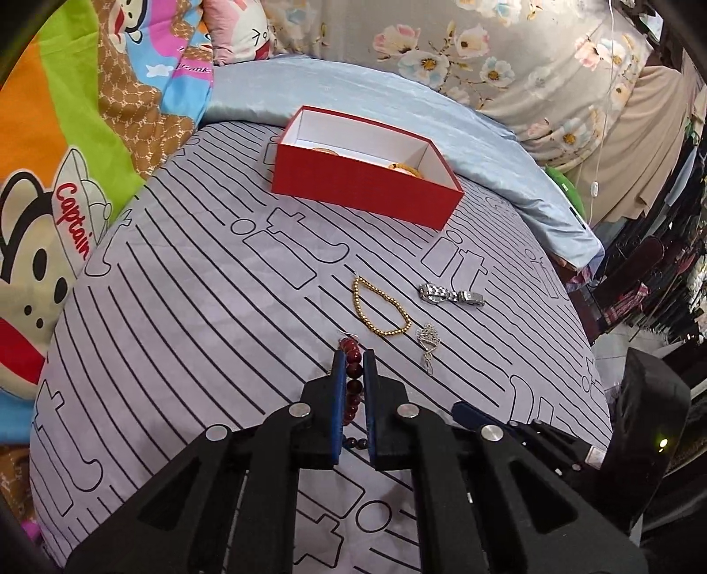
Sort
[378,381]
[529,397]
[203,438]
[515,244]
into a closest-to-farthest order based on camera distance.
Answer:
[203,438]
[378,381]
[529,397]
[515,244]

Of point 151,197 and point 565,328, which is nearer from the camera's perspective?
point 151,197

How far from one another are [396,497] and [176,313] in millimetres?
213

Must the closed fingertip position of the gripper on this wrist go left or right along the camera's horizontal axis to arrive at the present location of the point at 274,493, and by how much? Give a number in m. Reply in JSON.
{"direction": "left", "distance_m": 0.017}

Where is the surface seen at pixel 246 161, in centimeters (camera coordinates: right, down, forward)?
(-14.8, -17.2, 32.5)

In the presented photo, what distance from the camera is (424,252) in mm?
306

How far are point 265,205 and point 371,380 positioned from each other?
24.8cm

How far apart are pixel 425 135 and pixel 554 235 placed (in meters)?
0.423

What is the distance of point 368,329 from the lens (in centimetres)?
22.7

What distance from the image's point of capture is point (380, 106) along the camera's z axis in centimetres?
57.8

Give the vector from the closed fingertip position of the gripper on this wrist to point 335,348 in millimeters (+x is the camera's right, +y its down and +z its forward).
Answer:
(-14, 13, 77)

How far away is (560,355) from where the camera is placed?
27.5cm

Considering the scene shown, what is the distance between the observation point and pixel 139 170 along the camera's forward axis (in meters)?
0.292

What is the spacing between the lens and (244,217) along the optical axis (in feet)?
0.860

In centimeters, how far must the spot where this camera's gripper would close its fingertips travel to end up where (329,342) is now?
8.1

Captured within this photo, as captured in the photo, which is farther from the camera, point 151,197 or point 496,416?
point 151,197

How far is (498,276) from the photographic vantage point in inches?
12.92

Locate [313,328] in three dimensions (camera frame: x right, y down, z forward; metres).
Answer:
(-0.032, 0.033, 0.213)

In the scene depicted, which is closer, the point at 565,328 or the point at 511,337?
the point at 511,337

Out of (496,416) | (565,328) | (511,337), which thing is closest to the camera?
(496,416)

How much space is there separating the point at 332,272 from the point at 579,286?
41.43 inches

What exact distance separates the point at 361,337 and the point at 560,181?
124.9 centimetres

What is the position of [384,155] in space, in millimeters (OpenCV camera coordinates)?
(53, -230, 435)

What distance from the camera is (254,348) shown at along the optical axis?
0.188 m

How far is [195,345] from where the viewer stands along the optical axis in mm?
173

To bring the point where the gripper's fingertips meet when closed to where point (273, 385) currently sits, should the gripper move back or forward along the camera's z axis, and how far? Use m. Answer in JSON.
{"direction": "forward", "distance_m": 0.046}

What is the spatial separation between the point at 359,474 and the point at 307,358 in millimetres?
93
